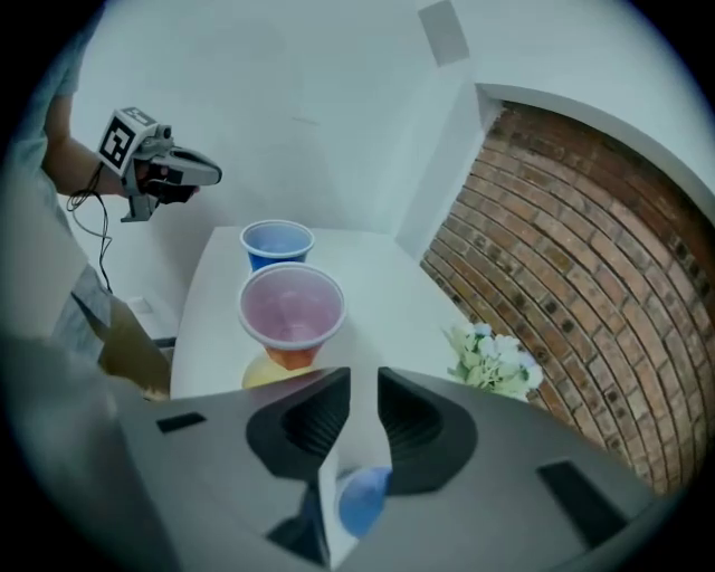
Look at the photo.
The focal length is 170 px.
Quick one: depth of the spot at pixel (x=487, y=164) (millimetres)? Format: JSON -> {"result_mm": 458}
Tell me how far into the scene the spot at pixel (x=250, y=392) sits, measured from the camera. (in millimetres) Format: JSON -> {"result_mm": 62}
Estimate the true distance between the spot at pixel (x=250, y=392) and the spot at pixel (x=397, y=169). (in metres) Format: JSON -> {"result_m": 0.75}
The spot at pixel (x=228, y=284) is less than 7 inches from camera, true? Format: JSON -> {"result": false}
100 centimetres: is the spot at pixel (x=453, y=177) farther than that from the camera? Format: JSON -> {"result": false}
